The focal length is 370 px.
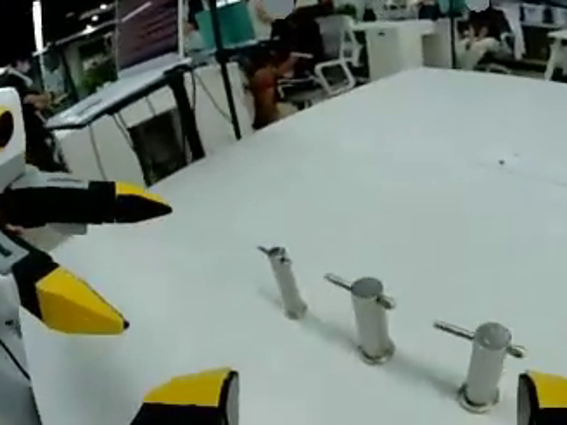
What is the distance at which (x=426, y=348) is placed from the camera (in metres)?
0.229

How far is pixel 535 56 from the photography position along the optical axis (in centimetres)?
380.9

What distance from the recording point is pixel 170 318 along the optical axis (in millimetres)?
320

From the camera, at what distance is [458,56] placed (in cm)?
362.1

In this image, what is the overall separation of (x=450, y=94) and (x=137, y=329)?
30.03 inches

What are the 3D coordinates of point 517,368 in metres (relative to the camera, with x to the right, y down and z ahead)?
(0.148, 0.105, 0.188)

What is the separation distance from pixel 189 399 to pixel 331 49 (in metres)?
3.067

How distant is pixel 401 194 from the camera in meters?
0.414

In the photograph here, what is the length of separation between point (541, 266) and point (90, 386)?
0.408 metres

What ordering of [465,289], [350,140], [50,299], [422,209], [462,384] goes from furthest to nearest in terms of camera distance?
1. [350,140]
2. [422,209]
3. [465,289]
4. [462,384]
5. [50,299]

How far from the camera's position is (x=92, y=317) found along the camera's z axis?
0.153 meters

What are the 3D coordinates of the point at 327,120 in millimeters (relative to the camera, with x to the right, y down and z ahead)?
(85, -186, 720)

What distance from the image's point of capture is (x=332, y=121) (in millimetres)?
697

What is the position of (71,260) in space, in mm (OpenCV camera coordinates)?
(-312, 66, 466)

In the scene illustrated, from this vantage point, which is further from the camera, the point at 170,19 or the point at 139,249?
the point at 170,19

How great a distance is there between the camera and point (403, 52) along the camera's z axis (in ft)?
10.745

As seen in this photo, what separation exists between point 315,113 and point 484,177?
17.83 inches

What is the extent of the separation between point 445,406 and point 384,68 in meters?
3.736

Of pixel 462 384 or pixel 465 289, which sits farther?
pixel 465 289

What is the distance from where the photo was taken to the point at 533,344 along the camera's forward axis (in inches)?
7.84

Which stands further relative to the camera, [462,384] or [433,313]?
[433,313]

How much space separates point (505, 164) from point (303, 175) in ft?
0.917

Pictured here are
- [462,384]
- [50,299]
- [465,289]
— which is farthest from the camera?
[465,289]
